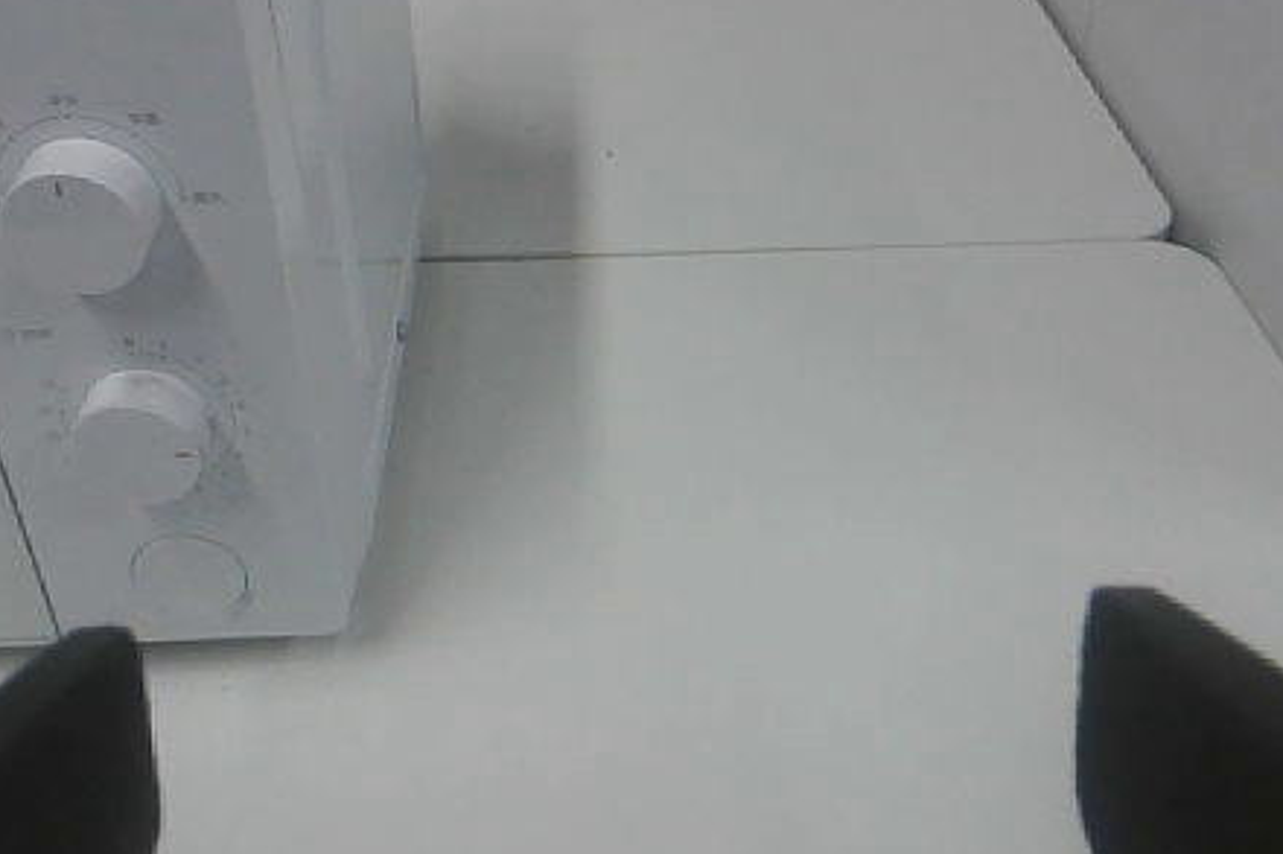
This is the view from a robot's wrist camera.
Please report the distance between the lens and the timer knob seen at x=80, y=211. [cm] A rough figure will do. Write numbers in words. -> thirty-six centimetres
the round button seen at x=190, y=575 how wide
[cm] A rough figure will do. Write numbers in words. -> four centimetres
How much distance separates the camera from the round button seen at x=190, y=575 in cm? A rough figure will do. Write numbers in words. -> forty-six centimetres
